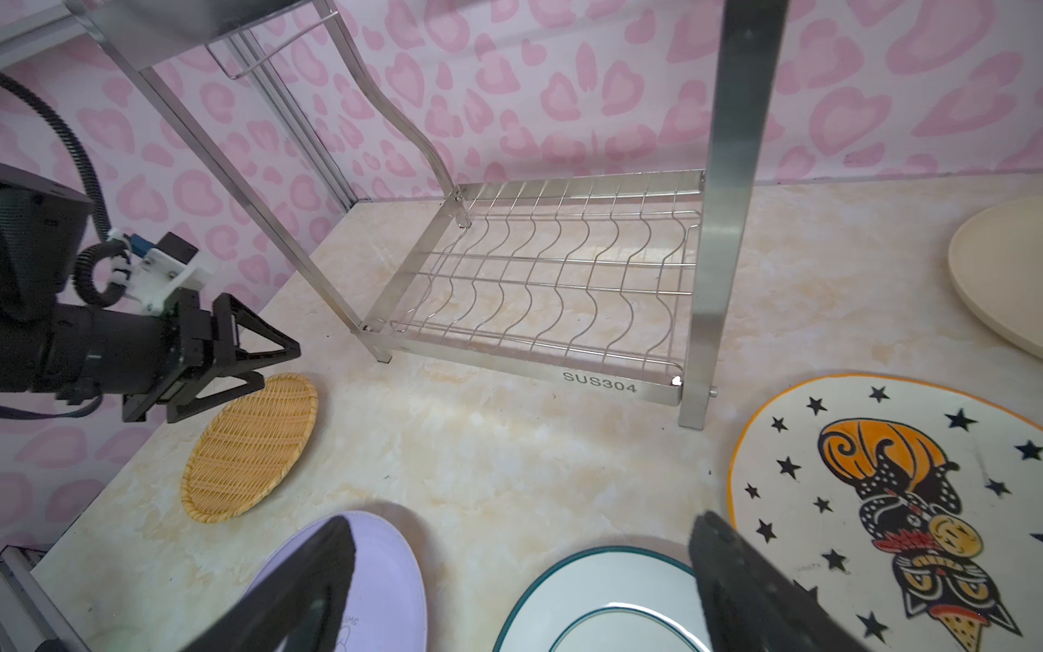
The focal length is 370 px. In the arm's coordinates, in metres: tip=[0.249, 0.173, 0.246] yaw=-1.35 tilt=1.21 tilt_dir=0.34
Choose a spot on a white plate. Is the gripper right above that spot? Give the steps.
White plate: at (617, 599)
Where the gripper would land: (611, 621)
Offset right in the image ~ 0.007 m
Offset up in the image ~ 0.012 m
Image right, in the arm's axes = (cos(yaw), sin(yaw)) = (cos(-1.35), sin(-1.35)) = (0.219, -0.976)
Image up, in the arm's axes = (-sin(yaw), cos(yaw)) = (0.976, 0.219)
Move = offset right * image right + offset up * image up = 0.007 * (0.219, -0.976) + 0.012 * (0.976, 0.219) = (0.013, -0.004) m
Target = tip + move = (0.249, 0.173) + (0.013, -0.004) = (0.262, 0.169) m
Length of the move = sqrt(0.013**2 + (-0.004)**2) = 0.014 m
Lined up (within 0.02 m)? 0.014 < 0.02, so yes
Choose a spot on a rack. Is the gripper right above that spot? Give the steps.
Rack: at (555, 279)
Where the gripper would land: (611, 621)
Offset right in the image ~ -0.014 m
Offset up in the image ~ 0.343 m
Image right, in the arm's axes = (cos(yaw), sin(yaw)) = (cos(-1.35), sin(-1.35)) = (0.219, -0.976)
Image up, in the arm's axes = (-sin(yaw), cos(yaw)) = (0.976, 0.219)
Move = offset right * image right + offset up * image up = -0.014 * (0.219, -0.976) + 0.343 * (0.976, 0.219) = (0.332, 0.089) m
Target = tip + move = (0.249, 0.173) + (0.332, 0.089) = (0.581, 0.262) m
Length of the move = sqrt(0.332**2 + 0.089**2) = 0.344 m
Lined up (within 0.02 m)? 0.344 >= 0.02, so no
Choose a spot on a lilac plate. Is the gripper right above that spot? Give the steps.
Lilac plate: at (385, 612)
Where the gripper would land: (611, 621)
Offset right in the image ~ -0.185 m
Offset up in the image ~ 0.010 m
Image right, in the arm's axes = (cos(yaw), sin(yaw)) = (cos(-1.35), sin(-1.35)) = (0.219, -0.976)
Image up, in the arm's axes = (-sin(yaw), cos(yaw)) = (0.976, 0.219)
Move = offset right * image right + offset up * image up = -0.185 * (0.219, -0.976) + 0.010 * (0.976, 0.219) = (-0.031, 0.183) m
Target = tip + move = (0.249, 0.173) + (-0.031, 0.183) = (0.218, 0.356) m
Length of the move = sqrt((-0.031)**2 + 0.183**2) = 0.186 m
Lined up (within 0.02 m)? 0.186 >= 0.02, so no
